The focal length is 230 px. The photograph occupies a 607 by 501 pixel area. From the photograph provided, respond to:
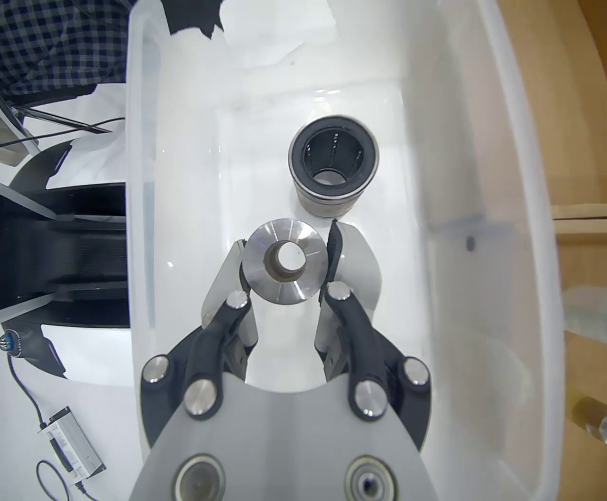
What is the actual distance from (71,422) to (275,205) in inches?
49.01

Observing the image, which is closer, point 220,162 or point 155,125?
point 155,125

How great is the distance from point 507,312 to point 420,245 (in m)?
0.084

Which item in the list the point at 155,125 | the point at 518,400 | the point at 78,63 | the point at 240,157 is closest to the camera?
the point at 518,400

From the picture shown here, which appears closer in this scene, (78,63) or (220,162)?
(220,162)

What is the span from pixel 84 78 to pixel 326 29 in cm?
51.5

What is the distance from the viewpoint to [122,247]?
53.4 cm

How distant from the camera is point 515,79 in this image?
3.60 inches

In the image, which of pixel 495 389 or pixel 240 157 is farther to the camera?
pixel 240 157

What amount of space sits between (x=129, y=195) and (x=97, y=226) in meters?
0.579

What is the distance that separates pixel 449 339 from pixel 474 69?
0.558 feet

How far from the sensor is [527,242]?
3.59 inches

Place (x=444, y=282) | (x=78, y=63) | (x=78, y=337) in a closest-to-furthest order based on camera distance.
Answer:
1. (x=444, y=282)
2. (x=78, y=63)
3. (x=78, y=337)

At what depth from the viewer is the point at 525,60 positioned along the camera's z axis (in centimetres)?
17.5

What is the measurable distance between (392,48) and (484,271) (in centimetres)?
17.1

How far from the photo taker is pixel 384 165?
0.624 ft

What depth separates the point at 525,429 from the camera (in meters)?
0.092

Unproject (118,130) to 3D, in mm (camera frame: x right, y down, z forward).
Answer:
(-405, -253, 495)

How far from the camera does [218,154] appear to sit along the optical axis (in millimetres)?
206

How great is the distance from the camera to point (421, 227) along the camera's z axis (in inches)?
7.15

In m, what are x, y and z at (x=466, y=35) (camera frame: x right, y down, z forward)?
(0.092, -0.111, 0.109)

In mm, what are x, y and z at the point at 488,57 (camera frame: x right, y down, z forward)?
(94, -90, 99)

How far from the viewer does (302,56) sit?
0.541ft
